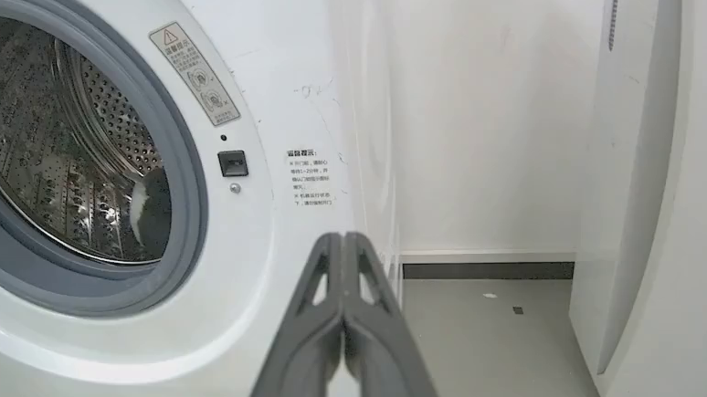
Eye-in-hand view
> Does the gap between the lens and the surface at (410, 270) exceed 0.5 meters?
Yep
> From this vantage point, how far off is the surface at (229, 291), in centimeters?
About 42.8 centimeters
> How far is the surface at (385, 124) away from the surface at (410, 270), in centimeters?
About 40.7 centimeters
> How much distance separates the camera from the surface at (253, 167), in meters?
About 0.365 meters
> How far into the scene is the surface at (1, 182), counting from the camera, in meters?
About 0.528 meters
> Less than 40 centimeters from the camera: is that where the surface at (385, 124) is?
Nope
